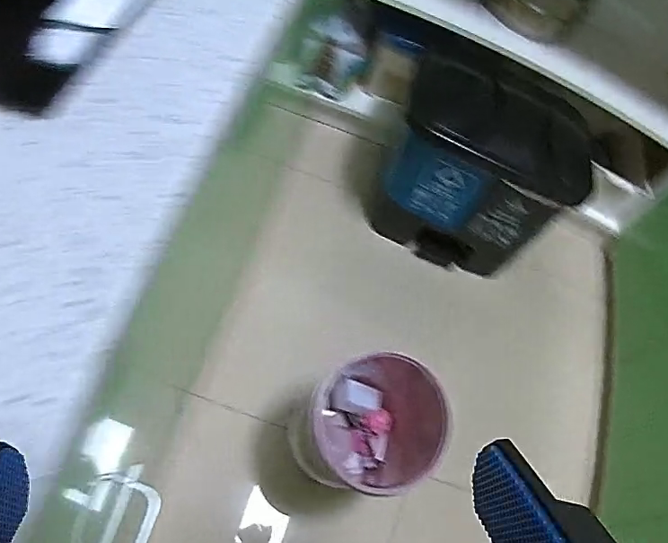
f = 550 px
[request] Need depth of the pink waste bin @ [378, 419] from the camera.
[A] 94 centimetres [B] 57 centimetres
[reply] A
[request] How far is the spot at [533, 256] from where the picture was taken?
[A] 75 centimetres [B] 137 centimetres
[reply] B
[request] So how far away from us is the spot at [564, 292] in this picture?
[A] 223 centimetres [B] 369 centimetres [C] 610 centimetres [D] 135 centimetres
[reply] D
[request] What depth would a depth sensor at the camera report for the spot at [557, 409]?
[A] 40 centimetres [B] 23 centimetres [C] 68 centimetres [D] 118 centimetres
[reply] D
